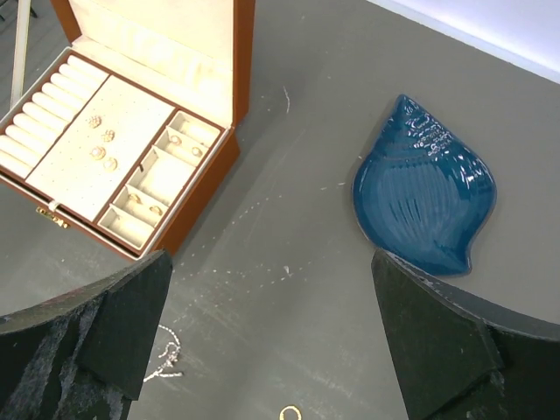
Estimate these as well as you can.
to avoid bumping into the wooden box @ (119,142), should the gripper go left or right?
Right
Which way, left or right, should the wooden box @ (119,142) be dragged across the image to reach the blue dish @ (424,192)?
Right
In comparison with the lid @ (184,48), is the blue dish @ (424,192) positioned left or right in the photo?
Right
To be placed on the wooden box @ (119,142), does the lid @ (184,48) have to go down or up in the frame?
Down
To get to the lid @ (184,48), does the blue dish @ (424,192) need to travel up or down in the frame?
Up
